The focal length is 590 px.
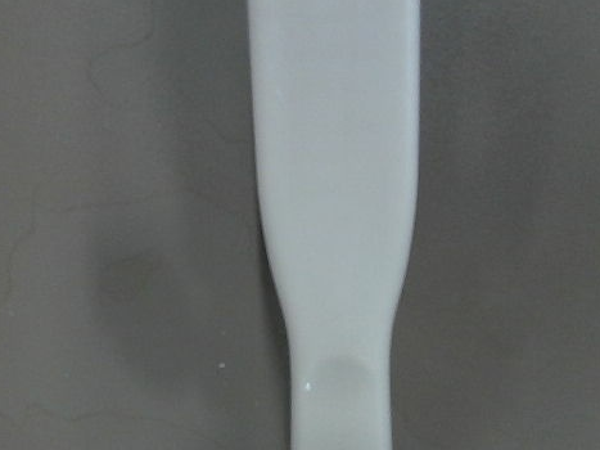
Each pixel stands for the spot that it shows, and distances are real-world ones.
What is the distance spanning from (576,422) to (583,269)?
0.05m

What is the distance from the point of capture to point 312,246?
15.8 cm

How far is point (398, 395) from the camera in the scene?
19.7 cm

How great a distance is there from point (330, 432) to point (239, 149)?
0.09m

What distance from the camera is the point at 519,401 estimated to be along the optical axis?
19.6cm

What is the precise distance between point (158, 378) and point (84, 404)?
1.06 inches

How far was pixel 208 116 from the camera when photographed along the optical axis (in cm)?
19.1

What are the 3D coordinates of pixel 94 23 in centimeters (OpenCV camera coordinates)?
(-6.4, -6.3, 19.0)

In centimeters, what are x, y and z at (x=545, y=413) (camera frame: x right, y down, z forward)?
(8.3, 6.4, 19.7)

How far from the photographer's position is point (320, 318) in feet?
0.53

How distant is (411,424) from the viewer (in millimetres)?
198

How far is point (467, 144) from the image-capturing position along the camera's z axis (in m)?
0.19

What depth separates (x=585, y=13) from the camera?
0.18 metres

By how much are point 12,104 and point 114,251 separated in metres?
0.06

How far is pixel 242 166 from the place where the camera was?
0.631 ft

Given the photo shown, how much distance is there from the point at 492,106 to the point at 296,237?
0.08 m

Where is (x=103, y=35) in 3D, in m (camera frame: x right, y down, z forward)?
(-0.062, -0.059, 0.190)

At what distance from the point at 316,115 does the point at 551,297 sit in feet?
0.34
